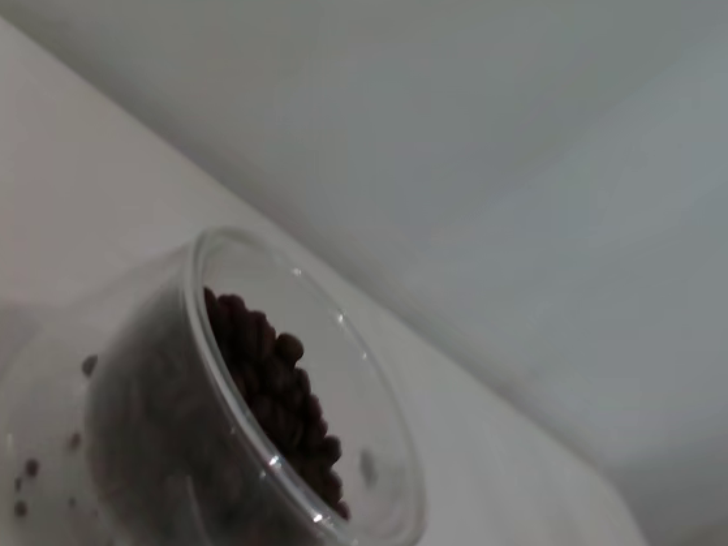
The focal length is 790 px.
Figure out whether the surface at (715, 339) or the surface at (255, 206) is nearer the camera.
the surface at (255, 206)

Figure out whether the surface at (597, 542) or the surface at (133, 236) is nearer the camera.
the surface at (133, 236)

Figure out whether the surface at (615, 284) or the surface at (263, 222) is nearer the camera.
the surface at (263, 222)

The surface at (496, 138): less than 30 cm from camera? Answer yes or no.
no

